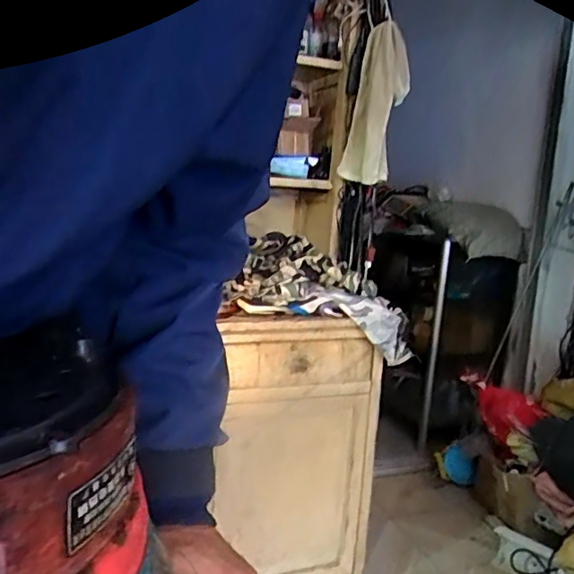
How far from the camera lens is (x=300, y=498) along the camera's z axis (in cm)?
145.2

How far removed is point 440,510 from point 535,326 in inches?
34.45

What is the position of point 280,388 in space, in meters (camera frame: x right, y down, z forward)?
(-0.016, 0.247, 1.351)

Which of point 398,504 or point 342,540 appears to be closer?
point 342,540

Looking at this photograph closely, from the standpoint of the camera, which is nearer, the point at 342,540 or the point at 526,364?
the point at 342,540

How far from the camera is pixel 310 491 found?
1.443 m

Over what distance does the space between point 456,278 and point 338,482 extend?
1.076 metres

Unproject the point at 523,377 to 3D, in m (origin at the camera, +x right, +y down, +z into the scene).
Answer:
(0.982, 0.374, 2.312)

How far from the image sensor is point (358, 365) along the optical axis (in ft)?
4.509

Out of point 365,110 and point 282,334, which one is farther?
point 365,110

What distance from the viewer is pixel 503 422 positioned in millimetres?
1778

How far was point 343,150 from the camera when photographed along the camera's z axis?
61.11 inches

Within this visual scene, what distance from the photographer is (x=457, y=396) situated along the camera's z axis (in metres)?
2.328

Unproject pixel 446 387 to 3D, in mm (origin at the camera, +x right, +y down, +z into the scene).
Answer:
(675, 428, 2360)

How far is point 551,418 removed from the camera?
65.01 inches

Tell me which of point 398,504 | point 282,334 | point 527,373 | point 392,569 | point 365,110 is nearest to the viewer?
point 282,334

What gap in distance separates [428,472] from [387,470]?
0.548ft

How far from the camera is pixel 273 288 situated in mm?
1352

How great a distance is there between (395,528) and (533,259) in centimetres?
117.1

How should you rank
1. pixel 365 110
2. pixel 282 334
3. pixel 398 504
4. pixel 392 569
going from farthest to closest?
pixel 398 504 > pixel 392 569 > pixel 365 110 > pixel 282 334

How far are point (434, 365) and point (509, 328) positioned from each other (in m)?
0.359

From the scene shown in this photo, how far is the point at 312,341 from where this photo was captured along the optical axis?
4.377 feet

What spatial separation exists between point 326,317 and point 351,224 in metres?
0.433
